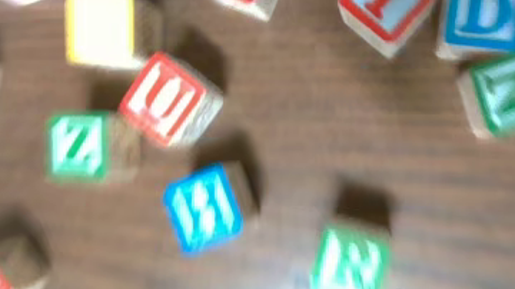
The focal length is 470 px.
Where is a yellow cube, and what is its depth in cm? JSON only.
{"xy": [112, 19], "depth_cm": 20.8}
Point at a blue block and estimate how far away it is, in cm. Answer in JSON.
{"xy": [198, 201], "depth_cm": 21.0}
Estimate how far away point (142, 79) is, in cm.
21.0
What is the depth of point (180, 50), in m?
0.236
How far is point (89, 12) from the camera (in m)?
0.210
